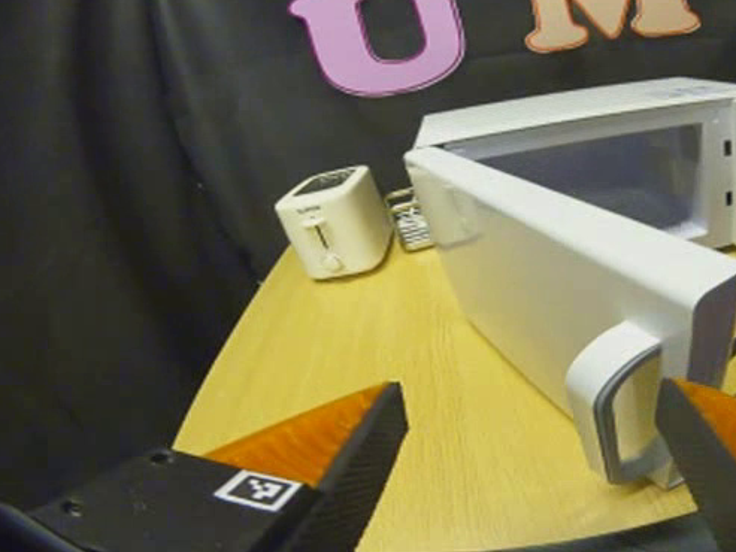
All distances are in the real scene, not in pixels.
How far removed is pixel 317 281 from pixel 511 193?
525mm

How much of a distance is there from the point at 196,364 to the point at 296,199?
0.458 meters

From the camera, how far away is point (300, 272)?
2.726ft

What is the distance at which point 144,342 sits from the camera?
791mm

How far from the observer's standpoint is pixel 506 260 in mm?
301

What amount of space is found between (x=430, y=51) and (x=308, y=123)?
0.271m

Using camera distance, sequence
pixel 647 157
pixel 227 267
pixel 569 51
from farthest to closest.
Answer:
1. pixel 227 267
2. pixel 569 51
3. pixel 647 157

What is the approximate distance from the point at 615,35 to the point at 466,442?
0.809 metres

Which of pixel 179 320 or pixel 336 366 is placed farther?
pixel 179 320

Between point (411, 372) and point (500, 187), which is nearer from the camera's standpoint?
point (500, 187)

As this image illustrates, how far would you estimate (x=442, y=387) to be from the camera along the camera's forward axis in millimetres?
453

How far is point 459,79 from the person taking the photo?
780mm

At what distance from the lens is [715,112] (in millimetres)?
370

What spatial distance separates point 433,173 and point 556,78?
0.566 m

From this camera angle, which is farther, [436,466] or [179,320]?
[179,320]

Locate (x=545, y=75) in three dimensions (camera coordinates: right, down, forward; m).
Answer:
(0.307, -0.417, 0.751)

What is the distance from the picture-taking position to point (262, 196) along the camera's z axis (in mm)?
945

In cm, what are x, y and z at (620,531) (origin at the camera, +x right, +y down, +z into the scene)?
(14.5, 20.3, 24.4)

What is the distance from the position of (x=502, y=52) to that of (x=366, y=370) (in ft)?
2.146

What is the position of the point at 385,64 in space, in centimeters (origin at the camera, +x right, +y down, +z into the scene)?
(1.1, -41.9, 77.4)

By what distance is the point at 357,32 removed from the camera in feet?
2.448

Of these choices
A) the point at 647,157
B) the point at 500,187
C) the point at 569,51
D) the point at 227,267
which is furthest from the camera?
the point at 227,267

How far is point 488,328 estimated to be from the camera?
45.1 centimetres
